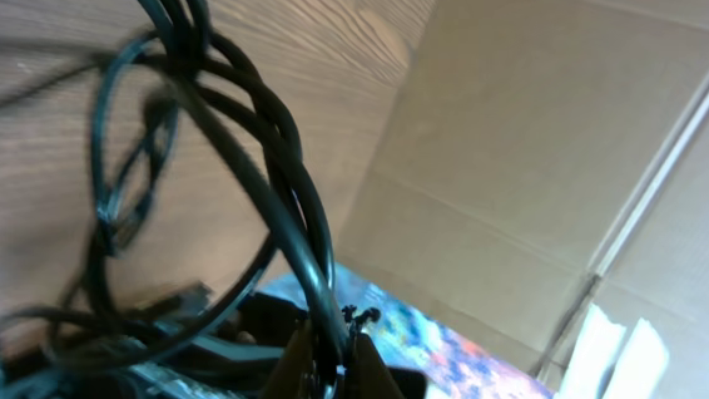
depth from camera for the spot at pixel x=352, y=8 503 mm
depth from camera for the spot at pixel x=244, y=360 153 mm
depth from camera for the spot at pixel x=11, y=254 267 mm
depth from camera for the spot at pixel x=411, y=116 759 mm
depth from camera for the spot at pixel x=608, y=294 664 mm
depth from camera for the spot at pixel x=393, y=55 671 mm
